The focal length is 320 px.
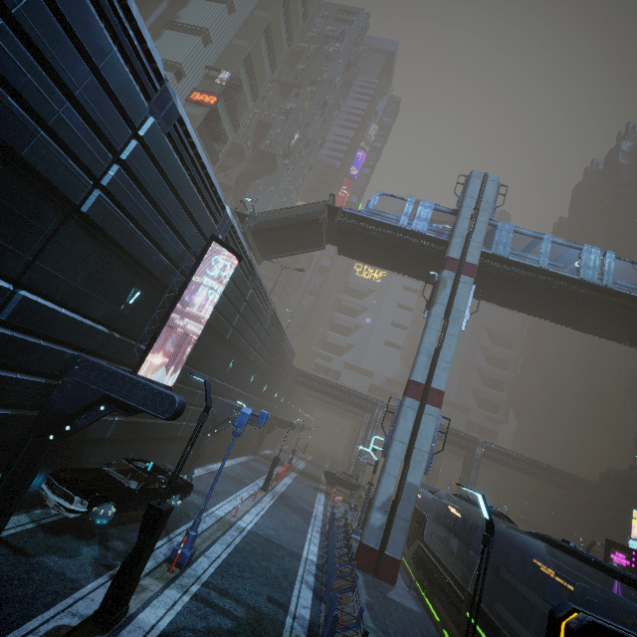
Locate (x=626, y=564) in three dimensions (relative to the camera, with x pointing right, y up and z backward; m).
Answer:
(17.62, -14.09, -18.22)

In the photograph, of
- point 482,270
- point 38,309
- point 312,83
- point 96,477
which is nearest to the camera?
point 38,309

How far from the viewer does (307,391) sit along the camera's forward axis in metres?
60.1

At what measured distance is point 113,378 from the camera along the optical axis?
30.4ft

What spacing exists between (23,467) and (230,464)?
68.3 feet

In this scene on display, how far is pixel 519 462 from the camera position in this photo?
4128 cm

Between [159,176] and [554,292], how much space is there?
83.2 ft

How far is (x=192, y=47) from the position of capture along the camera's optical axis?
34125 mm

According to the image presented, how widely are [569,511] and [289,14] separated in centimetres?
7598

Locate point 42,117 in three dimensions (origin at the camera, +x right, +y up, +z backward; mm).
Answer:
(-5860, 4255, -6758)

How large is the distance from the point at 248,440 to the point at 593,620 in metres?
33.8

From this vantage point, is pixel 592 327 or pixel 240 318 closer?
pixel 240 318

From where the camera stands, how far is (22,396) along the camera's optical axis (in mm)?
8398

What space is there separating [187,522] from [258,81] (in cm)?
5015

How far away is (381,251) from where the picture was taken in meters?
26.0

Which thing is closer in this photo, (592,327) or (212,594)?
(212,594)

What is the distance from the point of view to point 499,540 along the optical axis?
1245 centimetres

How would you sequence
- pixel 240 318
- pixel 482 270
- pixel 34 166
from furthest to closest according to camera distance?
pixel 482 270 → pixel 240 318 → pixel 34 166

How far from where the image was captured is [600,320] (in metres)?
23.6

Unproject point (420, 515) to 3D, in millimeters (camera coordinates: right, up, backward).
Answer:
(6406, -12344, -20000)

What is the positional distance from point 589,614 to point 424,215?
79.7 feet

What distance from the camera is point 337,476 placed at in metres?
32.6

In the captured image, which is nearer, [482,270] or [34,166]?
[34,166]
